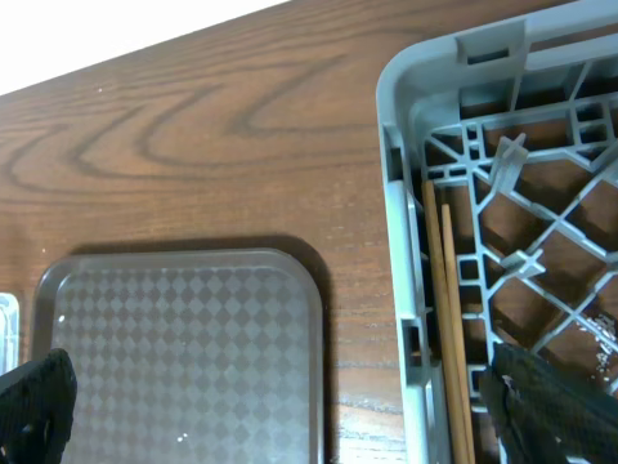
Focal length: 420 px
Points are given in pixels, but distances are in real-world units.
### dist the point at 502,133 to the point at 314,205? Tell me briefly.
Around 13.7cm.

### Do you think the point at 552,34 or the point at 300,90 is closer to the camera? Tell me briefly.
The point at 552,34 is nearer.

### For the log: distance between the point at 300,90 and the point at 542,75? Tell me briefly.
Close to 17.6cm.

### Guess how far the point at 542,75 is from the lens. Tell me briefly.
About 23.8cm from the camera.

### Is the point at 502,133 or is the point at 599,47 the farther one from the camera? Tell me briefly.
It's the point at 502,133.

### Determine whether the point at 314,205 or the point at 511,203 is closer to the camera. Tell me briefly.
The point at 511,203 is in front.

### Any idea how far the point at 552,34 is from the point at 511,203? Tell me briefly.
Around 11.0cm, point to point.

